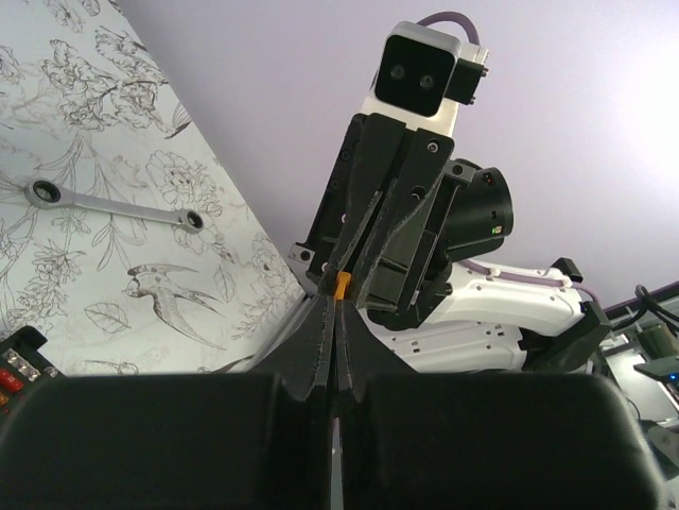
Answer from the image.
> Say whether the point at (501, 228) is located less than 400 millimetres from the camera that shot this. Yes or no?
yes
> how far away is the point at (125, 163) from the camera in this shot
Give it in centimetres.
Approximately 54.4 centimetres.
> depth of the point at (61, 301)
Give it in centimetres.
The camera is 39.2 centimetres from the point at (61, 301).
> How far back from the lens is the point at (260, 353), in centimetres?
Around 60.1 centimetres.
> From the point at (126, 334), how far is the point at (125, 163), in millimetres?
It comes to 239 millimetres.
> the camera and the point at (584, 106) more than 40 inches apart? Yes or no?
no
